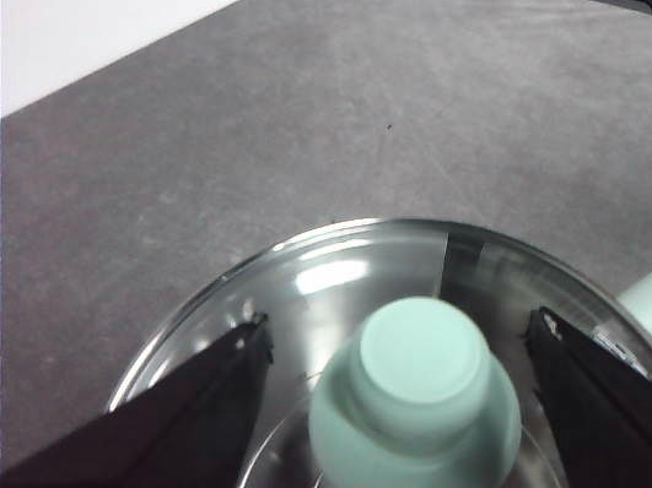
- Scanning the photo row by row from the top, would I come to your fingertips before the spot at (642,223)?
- no
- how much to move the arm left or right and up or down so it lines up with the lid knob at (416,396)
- 2 millimetres right and 5 millimetres down
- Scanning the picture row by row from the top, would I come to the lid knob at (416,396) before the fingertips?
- no
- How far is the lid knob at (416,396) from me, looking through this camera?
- 109 millimetres
